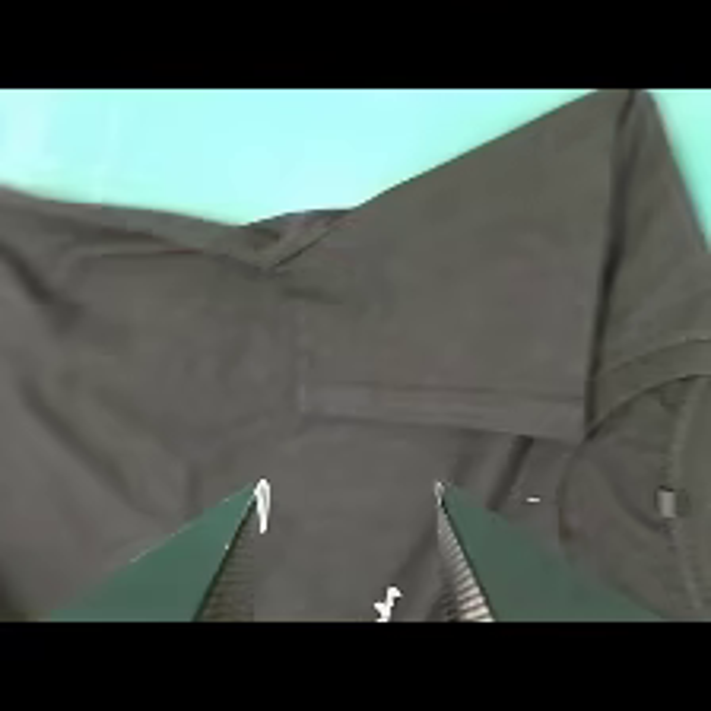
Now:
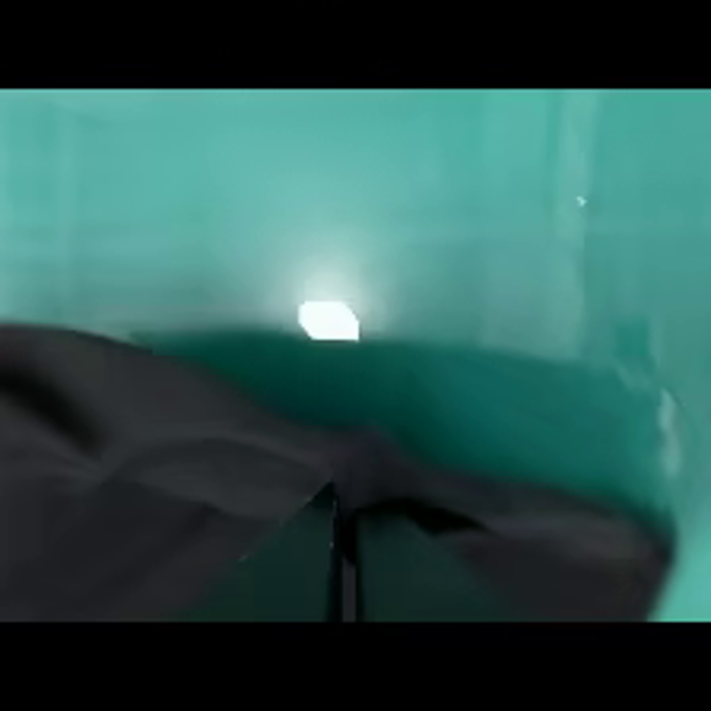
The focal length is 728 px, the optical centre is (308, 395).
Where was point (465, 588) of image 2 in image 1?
on the gripper
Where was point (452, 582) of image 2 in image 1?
on the gripper
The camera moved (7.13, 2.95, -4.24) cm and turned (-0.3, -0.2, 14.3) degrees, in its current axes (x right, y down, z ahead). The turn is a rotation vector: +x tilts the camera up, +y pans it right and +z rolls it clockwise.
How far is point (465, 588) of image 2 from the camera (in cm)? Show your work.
Same point in image 1: it moves with the camera, so can't triangulate
Depth by eye ≈ 11.5 cm
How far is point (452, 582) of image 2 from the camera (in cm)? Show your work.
Same point in image 1: it moves with the camera, so can't triangulate
Depth by eye ≈ 11.7 cm
